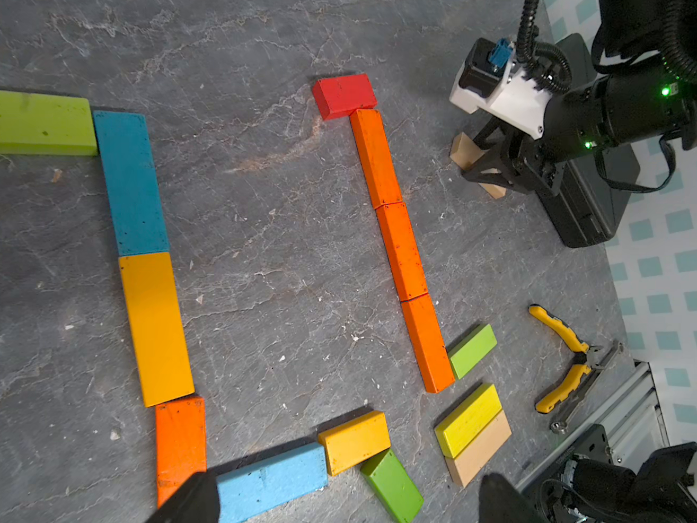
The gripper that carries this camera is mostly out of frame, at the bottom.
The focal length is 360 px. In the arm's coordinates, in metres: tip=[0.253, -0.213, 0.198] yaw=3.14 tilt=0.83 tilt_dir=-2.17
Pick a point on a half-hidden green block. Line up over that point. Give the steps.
Half-hidden green block: at (10, 121)
Spot straight below the gripper: (208, 415)
Error right in the image ~ -0.122 m
Error up in the image ~ 0.160 m
Image right, in the arm's axes = (cos(yaw), sin(yaw)) = (cos(3.14), sin(3.14)) = (-1.000, 0.002)
Image up, in the arm's axes = (-sin(yaw), cos(yaw)) = (-0.002, -1.000)
Move = error right * image right + error up * image up = -0.122 * (-1.000, 0.002) + 0.160 * (-0.002, -1.000) = (0.122, -0.160) m
New position = tip + move = (0.253, -0.213) + (0.122, -0.160) = (0.375, -0.373) m
Distance to move = sqrt(0.122**2 + (-0.160)**2) = 0.201 m
Lined up before the move (within 0.02 m)? 0.201 >= 0.02, so no
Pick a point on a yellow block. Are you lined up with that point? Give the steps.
Yellow block: at (148, 278)
Spot straight below the gripper: (208, 415)
Error right in the image ~ -0.045 m
Error up in the image ~ 0.083 m
Image right, in the arm's axes = (cos(yaw), sin(yaw)) = (cos(3.14), sin(3.14)) = (-1.000, 0.002)
Image up, in the arm's axes = (-sin(yaw), cos(yaw)) = (-0.002, -1.000)
Move = error right * image right + error up * image up = -0.045 * (-1.000, 0.002) + 0.083 * (-0.002, -1.000) = (0.045, -0.083) m
New position = tip + move = (0.253, -0.213) + (0.045, -0.083) = (0.298, -0.296) m
Distance to move = sqrt(0.045**2 + (-0.083)**2) = 0.094 m
Lined up (within 0.02 m)? 0.094 >= 0.02, so no
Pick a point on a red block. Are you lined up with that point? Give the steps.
Red block: at (343, 95)
Spot straight below the gripper: (208, 415)
Error right in the image ~ 0.099 m
Error up in the image ~ 0.264 m
Image right, in the arm's axes = (cos(yaw), sin(yaw)) = (cos(3.14), sin(3.14)) = (-1.000, 0.002)
Image up, in the arm's axes = (-sin(yaw), cos(yaw)) = (-0.002, -1.000)
Move = error right * image right + error up * image up = 0.099 * (-1.000, 0.002) + 0.264 * (-0.002, -1.000) = (-0.100, -0.264) m
New position = tip + move = (0.253, -0.213) + (-0.100, -0.264) = (0.153, -0.477) m
Distance to move = sqrt((-0.100)**2 + (-0.264)**2) = 0.282 m
Lined up (within 0.02 m)? 0.282 >= 0.02, so no
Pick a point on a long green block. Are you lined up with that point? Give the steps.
Long green block: at (477, 345)
Spot straight below the gripper: (208, 415)
Error right in the image ~ 0.273 m
Error up in the image ~ 0.051 m
Image right, in the arm's axes = (cos(yaw), sin(yaw)) = (cos(3.14), sin(3.14)) = (-1.000, 0.002)
Image up, in the arm's axes = (-sin(yaw), cos(yaw)) = (-0.002, -1.000)
Move = error right * image right + error up * image up = 0.273 * (-1.000, 0.002) + 0.051 * (-0.002, -1.000) = (-0.273, -0.050) m
New position = tip + move = (0.253, -0.213) + (-0.273, -0.050) = (-0.020, -0.263) m
Distance to move = sqrt((-0.273)**2 + (-0.050)**2) = 0.278 m
Lined up (within 0.02 m)? 0.278 >= 0.02, so no
